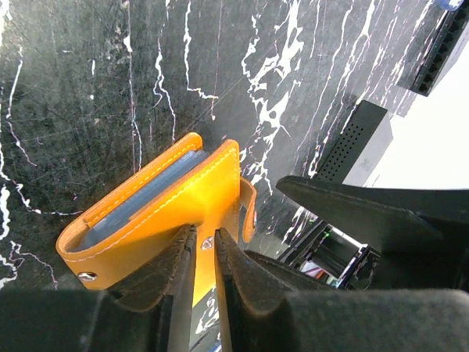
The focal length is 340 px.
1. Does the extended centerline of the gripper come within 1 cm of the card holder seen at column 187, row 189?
Nope.
